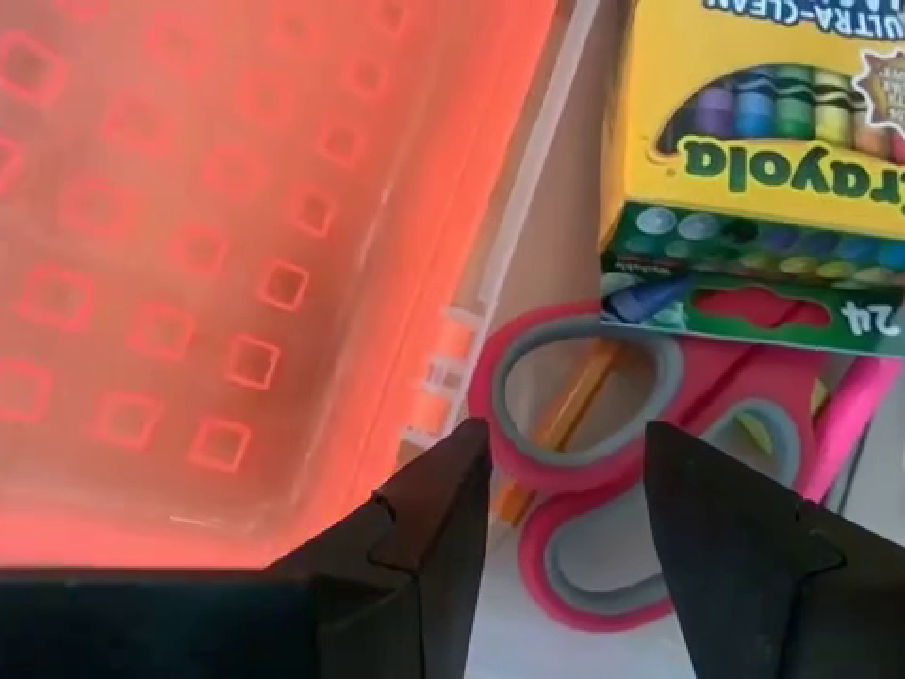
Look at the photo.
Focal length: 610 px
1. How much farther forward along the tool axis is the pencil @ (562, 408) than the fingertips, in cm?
Something like 3 cm.
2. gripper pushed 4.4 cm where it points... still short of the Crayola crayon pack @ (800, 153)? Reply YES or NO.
NO
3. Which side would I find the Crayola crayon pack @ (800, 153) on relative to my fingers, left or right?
Right, that's it.
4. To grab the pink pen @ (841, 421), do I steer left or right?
Right, judging by the image.
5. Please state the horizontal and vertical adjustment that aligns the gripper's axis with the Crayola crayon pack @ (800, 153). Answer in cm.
It's 4 cm right and 5 cm up in the gripper's frame.
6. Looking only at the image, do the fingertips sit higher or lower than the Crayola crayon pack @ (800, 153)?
The fingertips are lower in the image.
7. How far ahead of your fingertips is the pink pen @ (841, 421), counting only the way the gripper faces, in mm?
Close to 30 mm.
